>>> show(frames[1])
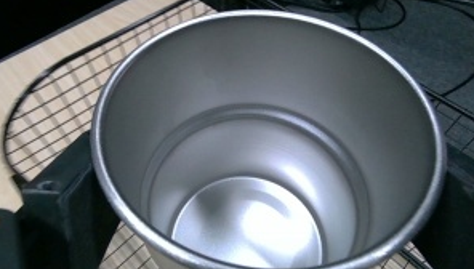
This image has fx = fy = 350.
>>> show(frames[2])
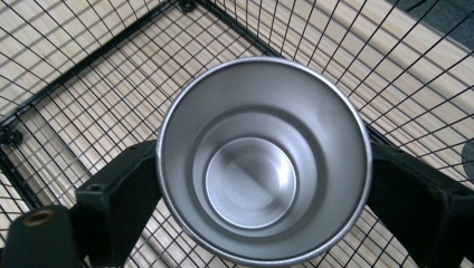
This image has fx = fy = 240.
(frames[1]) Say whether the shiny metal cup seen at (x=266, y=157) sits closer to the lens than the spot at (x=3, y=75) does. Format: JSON {"value": true}
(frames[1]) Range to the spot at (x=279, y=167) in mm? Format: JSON {"value_mm": 131}
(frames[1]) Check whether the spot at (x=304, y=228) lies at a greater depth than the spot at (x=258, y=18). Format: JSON {"value": true}
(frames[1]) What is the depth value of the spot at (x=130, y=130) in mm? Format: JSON {"value_mm": 88}
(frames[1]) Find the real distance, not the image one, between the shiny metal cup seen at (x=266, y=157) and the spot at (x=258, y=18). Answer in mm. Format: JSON {"value_mm": 54}
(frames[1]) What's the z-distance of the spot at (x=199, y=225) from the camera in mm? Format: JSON {"value_mm": 126}
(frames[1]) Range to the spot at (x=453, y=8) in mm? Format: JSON {"value_mm": 1646}
